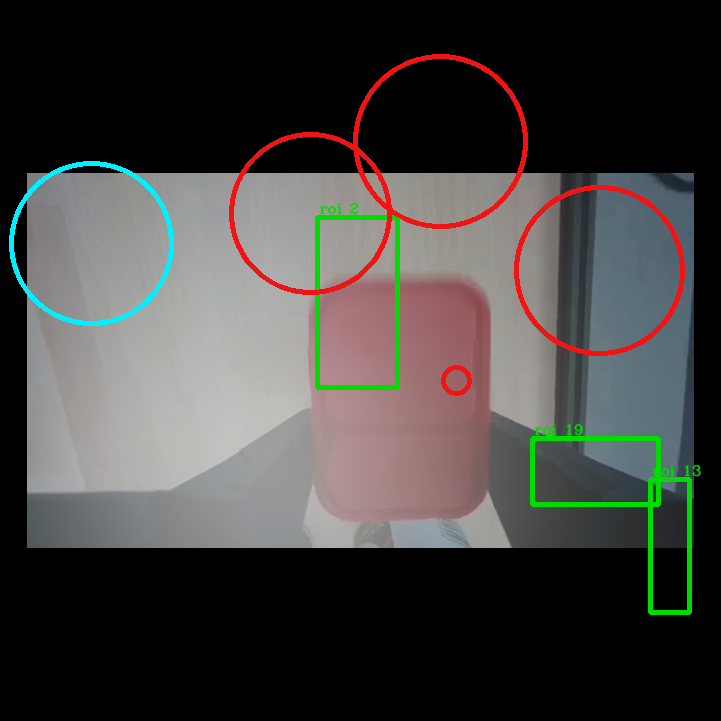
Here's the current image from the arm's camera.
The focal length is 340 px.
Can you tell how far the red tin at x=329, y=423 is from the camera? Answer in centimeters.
approx. 8.8cm
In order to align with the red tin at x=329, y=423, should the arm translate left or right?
left
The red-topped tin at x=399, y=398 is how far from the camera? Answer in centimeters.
approx. 8.7cm
